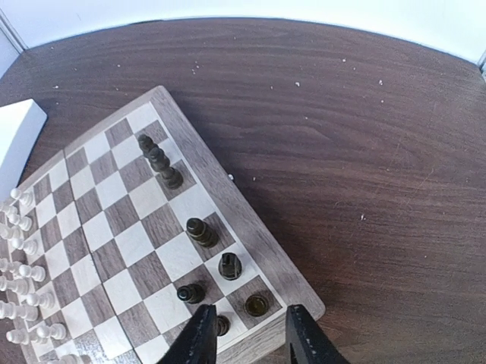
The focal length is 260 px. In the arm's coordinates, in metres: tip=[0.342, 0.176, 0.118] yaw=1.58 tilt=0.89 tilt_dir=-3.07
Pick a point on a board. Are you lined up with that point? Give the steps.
Board: pixel (250, 227)
Going straight down, the gripper lands at: (262, 310)
Offset right in the image: about -0.007 m
Offset up in the image: about 0.064 m
Image right, in the arm's axes = (cos(yaw), sin(yaw)) = (cos(1.58), sin(1.58)) = (-0.009, 1.000)
Image up, in the arm's axes = (-sin(yaw), cos(yaw)) = (-1.000, -0.009)
Move = offset right * image right + offset up * image up = -0.007 * (-0.009, 1.000) + 0.064 * (-1.000, -0.009) = (-0.064, -0.008) m
New position = tip + move = (0.342, 0.176) + (-0.064, -0.008) = (0.278, 0.168) m
Distance to move = sqrt((-0.064)^2 + (-0.008)^2) = 0.064 m
Lined up (within 0.02 m)? 0.064 >= 0.02, so no
